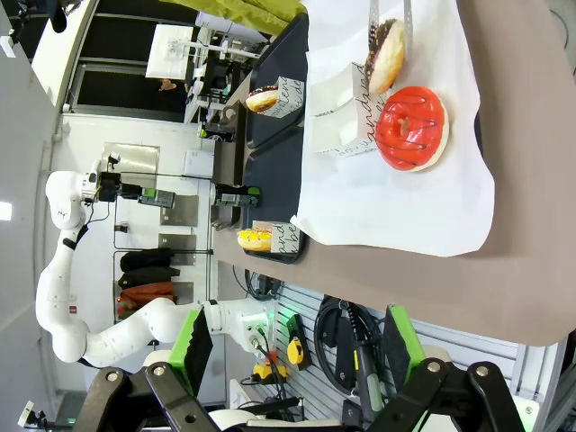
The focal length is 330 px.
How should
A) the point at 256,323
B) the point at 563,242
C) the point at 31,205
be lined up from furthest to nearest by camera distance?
the point at 31,205 → the point at 256,323 → the point at 563,242

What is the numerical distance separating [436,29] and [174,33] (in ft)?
11.685

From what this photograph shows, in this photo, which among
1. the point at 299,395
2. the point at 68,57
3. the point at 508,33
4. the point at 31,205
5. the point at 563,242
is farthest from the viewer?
the point at 68,57

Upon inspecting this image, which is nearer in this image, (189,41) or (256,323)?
(256,323)

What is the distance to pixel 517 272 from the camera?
0.766ft

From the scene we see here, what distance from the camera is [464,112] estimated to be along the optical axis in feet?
0.864

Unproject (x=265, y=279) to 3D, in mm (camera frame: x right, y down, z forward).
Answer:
(-78, 188, 1067)

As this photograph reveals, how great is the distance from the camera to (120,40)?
3.891 m

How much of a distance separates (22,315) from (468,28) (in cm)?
417.3

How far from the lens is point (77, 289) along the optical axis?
12.183ft

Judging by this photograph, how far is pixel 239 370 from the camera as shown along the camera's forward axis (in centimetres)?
340.0

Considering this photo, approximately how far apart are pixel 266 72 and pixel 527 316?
785 mm

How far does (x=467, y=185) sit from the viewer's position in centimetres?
26.5

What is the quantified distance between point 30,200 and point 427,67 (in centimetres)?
414.2

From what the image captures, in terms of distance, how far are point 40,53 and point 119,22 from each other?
131.7cm

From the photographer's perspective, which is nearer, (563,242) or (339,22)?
(563,242)

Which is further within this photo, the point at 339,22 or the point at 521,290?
the point at 339,22

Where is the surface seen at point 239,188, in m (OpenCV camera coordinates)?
(-0.116, -0.081, 0.766)

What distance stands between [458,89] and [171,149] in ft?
14.433

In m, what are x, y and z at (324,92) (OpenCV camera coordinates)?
(0.054, -0.195, 0.460)

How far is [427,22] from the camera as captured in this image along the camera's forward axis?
304 millimetres

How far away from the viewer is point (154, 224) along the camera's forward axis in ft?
13.627

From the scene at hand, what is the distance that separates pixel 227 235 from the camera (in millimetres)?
1014
